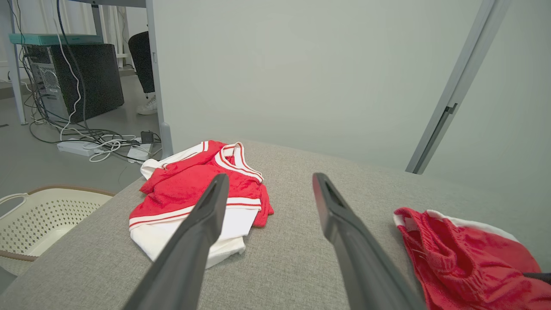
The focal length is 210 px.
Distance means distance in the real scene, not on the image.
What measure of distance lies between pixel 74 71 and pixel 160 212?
156.5 centimetres

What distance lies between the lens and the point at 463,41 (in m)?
0.560

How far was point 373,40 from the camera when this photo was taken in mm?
606

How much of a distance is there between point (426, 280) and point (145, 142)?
134.7 centimetres

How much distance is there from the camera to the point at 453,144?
68.5 cm

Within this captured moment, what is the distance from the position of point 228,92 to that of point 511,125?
91.3cm

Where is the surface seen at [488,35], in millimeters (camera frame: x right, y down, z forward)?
(580, -316, 542)

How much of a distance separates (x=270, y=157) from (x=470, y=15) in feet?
2.144

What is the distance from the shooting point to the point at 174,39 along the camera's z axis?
0.720 metres

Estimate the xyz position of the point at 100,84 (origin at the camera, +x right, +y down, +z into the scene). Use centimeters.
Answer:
(-126.2, -48.4, 149.1)

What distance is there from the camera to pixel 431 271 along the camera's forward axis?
21.5cm

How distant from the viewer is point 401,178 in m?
0.436

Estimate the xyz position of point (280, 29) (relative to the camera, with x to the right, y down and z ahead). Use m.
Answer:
(0.014, -0.371, 0.642)

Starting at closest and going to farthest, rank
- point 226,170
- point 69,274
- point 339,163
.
point 69,274 → point 226,170 → point 339,163

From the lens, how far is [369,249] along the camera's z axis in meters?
0.063

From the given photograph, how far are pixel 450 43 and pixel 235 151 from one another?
2.149ft

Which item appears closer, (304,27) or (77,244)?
(77,244)

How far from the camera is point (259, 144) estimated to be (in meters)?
0.512

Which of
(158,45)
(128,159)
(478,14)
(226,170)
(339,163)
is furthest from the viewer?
(128,159)

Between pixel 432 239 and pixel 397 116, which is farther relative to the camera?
pixel 397 116

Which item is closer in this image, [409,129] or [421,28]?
[421,28]

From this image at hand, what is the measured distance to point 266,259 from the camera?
9.19 inches

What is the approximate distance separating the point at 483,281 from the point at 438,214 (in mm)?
75
